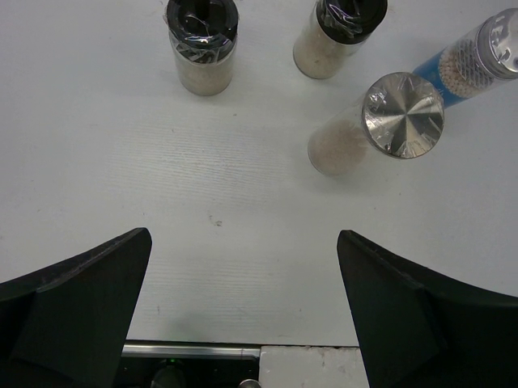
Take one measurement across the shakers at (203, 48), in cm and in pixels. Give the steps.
Actual size ≈ 5.6 cm
Opposite edges: (171, 48), (235, 48)
Size in pixels = 235 − 171 = 64 px
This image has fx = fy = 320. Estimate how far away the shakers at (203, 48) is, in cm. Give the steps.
Distance from the camera = focal length × actual size / size in pixels = 320 × 5.6 / 64 = 28.0 cm
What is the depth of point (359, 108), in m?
0.241
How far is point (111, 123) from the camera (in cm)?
35.4
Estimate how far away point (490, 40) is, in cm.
25.9
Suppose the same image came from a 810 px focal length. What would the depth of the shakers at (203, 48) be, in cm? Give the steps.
Distance from the camera = focal length × actual size / size in pixels = 810 × 5.6 / 64 = 70.9 cm
